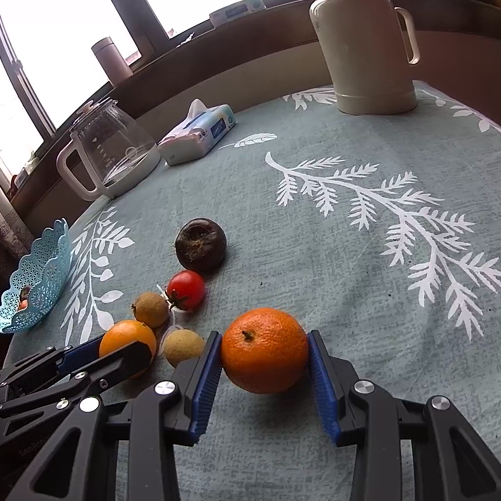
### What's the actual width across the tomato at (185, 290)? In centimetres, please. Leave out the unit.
2.6

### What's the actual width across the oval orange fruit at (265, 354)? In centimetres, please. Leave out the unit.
3.7

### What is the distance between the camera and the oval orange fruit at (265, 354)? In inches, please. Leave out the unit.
3.9

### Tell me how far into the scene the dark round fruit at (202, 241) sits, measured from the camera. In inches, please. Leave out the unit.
7.6

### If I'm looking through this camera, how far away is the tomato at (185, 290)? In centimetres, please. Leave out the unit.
17.1

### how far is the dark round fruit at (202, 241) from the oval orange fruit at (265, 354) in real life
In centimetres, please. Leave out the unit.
11.9

